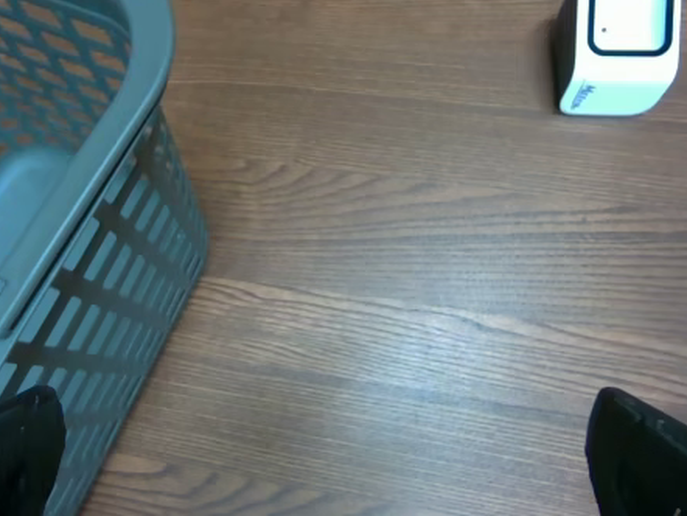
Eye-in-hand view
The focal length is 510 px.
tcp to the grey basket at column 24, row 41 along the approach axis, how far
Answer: 27.0 centimeters along the approach axis.
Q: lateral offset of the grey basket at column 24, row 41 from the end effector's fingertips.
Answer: It's 18.6 centimeters to the left.
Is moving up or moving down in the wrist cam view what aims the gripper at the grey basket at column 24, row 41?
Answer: Shift up.
